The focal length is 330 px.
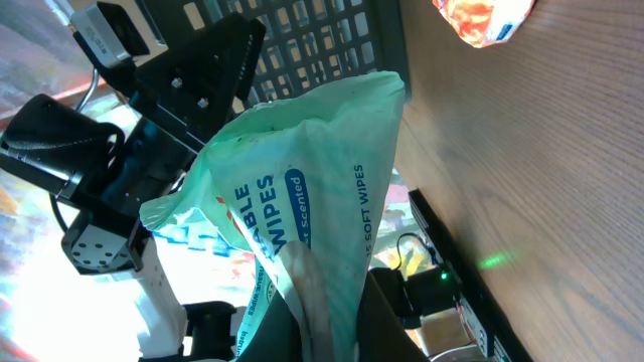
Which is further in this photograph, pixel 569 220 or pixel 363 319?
pixel 569 220

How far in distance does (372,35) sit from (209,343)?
0.47m

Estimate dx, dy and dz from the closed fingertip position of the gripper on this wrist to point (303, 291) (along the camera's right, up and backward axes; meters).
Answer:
(-0.003, 0.009, 0.020)

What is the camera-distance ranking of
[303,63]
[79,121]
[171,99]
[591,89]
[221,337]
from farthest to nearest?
[221,337] > [303,63] > [79,121] > [171,99] > [591,89]

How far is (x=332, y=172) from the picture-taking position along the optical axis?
8.0 cm

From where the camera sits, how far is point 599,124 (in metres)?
0.17

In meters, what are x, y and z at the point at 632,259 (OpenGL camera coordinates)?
(0.173, -0.044, -0.178)

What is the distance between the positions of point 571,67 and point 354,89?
0.16 m

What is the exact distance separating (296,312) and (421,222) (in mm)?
573

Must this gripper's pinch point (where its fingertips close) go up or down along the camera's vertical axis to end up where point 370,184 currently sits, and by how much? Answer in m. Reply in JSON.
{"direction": "up", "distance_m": 0.034}

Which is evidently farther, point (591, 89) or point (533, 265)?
point (533, 265)

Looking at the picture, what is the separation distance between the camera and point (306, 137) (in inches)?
3.13

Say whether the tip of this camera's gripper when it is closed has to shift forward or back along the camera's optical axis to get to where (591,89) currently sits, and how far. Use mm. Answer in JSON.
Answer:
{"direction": "forward", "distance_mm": 73}

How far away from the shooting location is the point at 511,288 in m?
0.35

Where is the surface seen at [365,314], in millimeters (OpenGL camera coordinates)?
(10, -28, -67)

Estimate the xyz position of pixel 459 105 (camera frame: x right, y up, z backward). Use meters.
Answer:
(0.142, 0.076, -0.330)

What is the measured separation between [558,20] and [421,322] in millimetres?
438

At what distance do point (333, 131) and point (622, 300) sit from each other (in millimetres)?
231

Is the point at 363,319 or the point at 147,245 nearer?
the point at 363,319

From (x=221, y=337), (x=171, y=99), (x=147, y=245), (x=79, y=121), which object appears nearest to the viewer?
(x=171, y=99)

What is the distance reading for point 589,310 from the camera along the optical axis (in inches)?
9.07

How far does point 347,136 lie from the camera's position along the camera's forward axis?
81 millimetres

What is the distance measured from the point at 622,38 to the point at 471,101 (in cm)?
15.8

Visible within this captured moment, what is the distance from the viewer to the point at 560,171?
211 millimetres

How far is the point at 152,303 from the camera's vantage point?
376mm

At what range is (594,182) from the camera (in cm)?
18.6

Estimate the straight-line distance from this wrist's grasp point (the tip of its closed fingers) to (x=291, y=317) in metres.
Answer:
0.03
